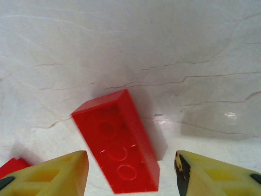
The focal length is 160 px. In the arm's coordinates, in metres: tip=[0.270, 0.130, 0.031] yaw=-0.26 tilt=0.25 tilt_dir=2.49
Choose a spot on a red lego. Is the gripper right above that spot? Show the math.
Red lego: at (116, 143)
Spot straight below the gripper: (131, 159)
Gap right in the picture ≈ -0.008 m
Gap up in the picture ≈ 0.011 m
Picture right, in the arm's axes = (cos(yaw), sin(yaw)) = (cos(-0.26), sin(-0.26)) = (0.966, -0.257)
Picture up, in the arm's axes = (-sin(yaw), cos(yaw)) = (0.257, 0.966)
Move = gap right × picture right + gap up × picture up = -0.008 × (0.966, -0.257) + 0.011 × (0.257, 0.966) = (-0.005, 0.013) m
Target = tip + move = (0.270, 0.130) + (-0.005, 0.013) = (0.265, 0.143) m
Distance to move = √((-0.005)² + 0.013²) = 0.014 m
Lined up (within 0.02 m)? 0.014 < 0.02, so yes
